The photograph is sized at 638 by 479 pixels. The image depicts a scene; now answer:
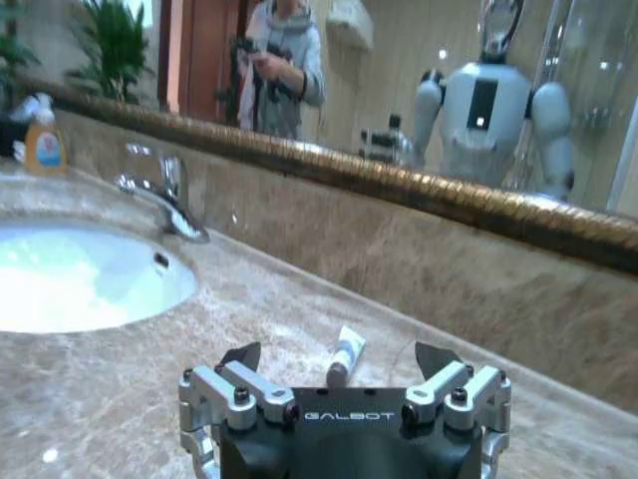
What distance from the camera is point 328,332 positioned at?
444 millimetres

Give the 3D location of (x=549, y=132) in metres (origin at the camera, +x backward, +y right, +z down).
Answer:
(-1.069, 0.760, -0.283)

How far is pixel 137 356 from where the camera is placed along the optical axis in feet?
1.08

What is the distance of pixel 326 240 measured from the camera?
593mm

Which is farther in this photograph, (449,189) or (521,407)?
(449,189)

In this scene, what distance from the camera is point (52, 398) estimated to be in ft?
0.88

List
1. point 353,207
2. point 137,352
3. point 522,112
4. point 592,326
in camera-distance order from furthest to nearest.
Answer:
1. point 522,112
2. point 353,207
3. point 592,326
4. point 137,352

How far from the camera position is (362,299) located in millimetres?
565

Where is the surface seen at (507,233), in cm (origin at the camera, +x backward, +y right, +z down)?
(-45.4, 26.3, -1.4)

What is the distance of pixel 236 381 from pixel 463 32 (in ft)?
9.53

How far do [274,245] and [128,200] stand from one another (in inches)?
18.11

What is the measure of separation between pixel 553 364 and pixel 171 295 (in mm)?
542

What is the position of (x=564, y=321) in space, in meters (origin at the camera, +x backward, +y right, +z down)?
(-0.430, 0.326, 0.076)

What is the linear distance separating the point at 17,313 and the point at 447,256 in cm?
55.1

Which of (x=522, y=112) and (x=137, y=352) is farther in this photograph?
(x=522, y=112)

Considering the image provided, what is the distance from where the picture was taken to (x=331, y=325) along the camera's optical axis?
18.28 inches

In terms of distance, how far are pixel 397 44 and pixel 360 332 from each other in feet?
8.85

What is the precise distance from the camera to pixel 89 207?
754mm

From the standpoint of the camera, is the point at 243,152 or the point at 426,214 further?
the point at 243,152

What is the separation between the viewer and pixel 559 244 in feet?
1.39

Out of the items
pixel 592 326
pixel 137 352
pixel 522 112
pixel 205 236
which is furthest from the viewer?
pixel 522 112

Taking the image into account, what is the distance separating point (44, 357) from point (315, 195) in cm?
41.3

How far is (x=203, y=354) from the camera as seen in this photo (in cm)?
35.3
